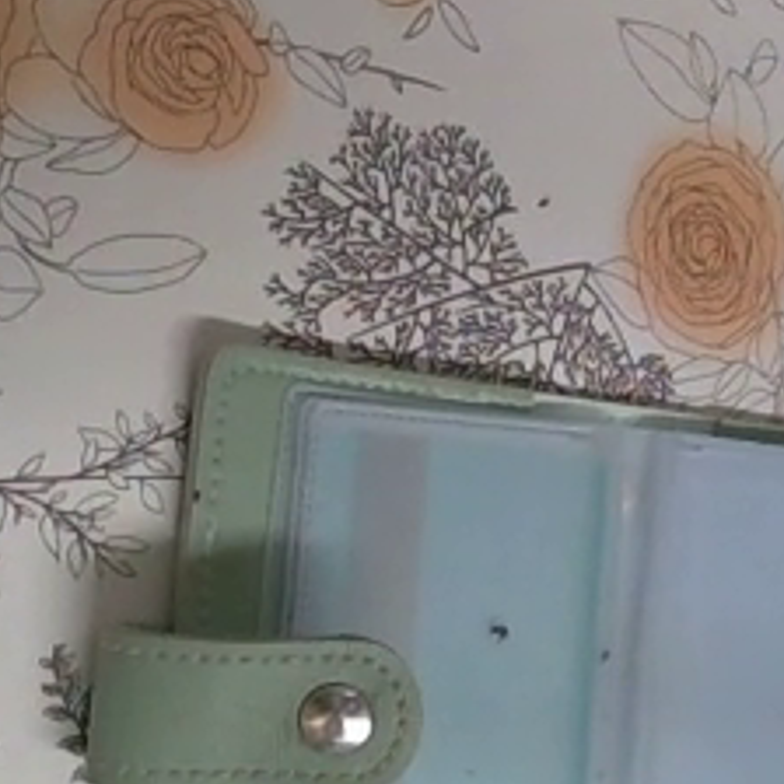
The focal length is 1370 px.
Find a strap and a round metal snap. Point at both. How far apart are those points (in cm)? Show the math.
Strap: at (187, 712), depth ≈ 18.1 cm
Round metal snap: at (334, 712), depth ≈ 18.7 cm
Offset across the image ≈ 1.9 cm
Depth offset = 18.7 − 18.1 = 0.6 cm
Distance = √(offset across the image² + depth offset²) = √(1.9² + 0.6²) = 2.0 cm
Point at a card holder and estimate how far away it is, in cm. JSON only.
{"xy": [624, 631], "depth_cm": 23.5}
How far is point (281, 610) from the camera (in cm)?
20.2
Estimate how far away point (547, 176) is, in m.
0.238
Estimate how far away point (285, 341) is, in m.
0.211
